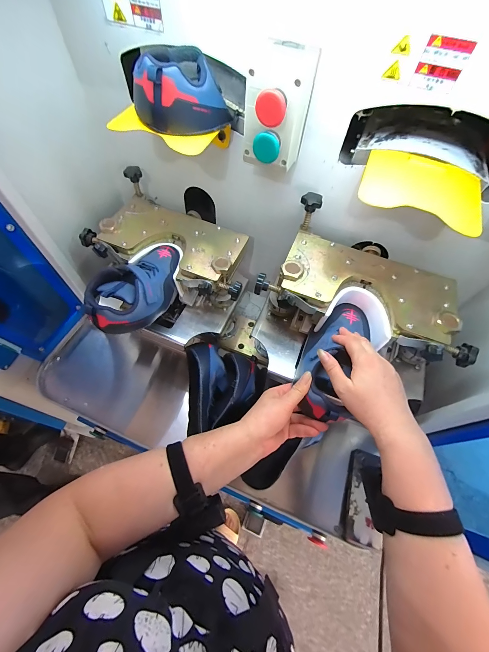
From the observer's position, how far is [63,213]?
524 millimetres

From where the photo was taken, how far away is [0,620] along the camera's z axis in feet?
0.600

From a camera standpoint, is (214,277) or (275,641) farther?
(214,277)

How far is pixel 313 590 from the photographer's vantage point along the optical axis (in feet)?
3.496

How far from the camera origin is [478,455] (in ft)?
1.993

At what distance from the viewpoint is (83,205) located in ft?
1.857

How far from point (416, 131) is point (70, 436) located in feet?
5.089

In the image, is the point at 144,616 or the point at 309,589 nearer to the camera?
the point at 144,616

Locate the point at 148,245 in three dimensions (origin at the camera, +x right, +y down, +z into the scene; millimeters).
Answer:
(-196, -164, 549)

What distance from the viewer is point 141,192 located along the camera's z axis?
0.606 meters

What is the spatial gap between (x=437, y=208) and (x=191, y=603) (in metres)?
0.527

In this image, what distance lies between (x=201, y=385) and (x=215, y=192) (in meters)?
0.393

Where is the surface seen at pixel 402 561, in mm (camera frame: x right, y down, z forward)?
(159, 237, 271)

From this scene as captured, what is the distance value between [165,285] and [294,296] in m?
0.240

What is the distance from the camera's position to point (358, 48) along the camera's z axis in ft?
1.057

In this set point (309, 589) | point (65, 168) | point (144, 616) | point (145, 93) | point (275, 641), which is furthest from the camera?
point (309, 589)

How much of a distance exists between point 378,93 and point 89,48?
1.613 ft

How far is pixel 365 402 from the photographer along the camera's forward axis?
1.060 feet

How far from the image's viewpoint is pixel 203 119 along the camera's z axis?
378 millimetres

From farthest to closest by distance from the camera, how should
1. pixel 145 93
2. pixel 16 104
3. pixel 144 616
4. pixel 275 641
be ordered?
pixel 16 104 > pixel 145 93 > pixel 275 641 > pixel 144 616

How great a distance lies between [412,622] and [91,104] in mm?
873

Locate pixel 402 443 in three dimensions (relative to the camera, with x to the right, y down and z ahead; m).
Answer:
(0.172, 0.128, 0.293)

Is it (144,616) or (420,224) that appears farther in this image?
(420,224)
